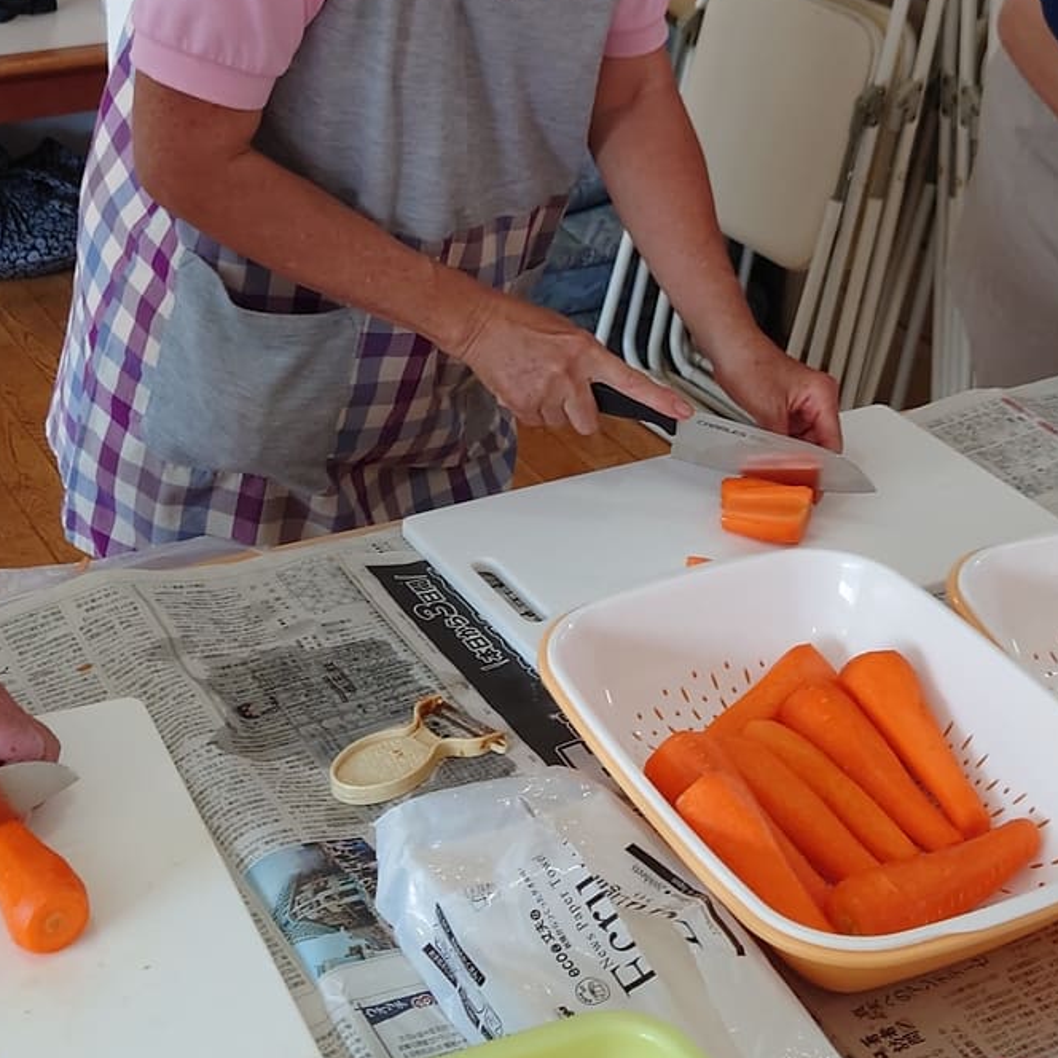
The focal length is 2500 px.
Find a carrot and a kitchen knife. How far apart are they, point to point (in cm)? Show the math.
Carrot: at (937, 883), depth ≈ 134.9 cm
Kitchen knife: at (735, 445), depth ≈ 174.5 cm
Difference across the image ≈ 22.1 cm
Depth difference = 174.5 − 134.9 = 39.6 cm
Straight-line distance = √(difference across the image² + depth difference²) = √(22.1² + 39.6²) = 45.3 cm
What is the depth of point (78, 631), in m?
1.574
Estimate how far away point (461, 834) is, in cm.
134.6
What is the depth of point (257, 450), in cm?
190.8
